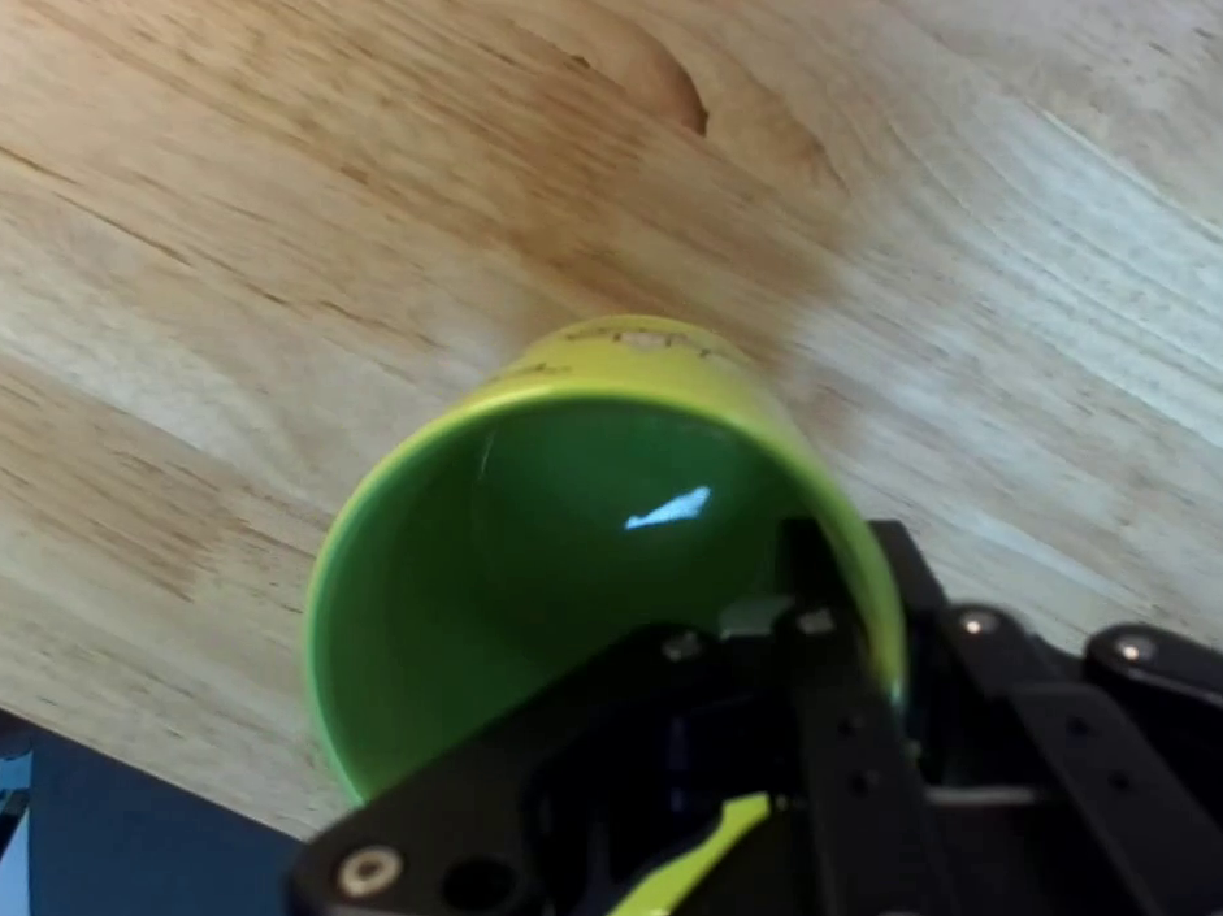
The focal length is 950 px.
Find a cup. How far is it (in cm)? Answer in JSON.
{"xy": [566, 495], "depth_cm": 22.1}
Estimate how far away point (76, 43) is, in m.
0.253
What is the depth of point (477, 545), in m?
0.208
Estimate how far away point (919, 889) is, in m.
0.074
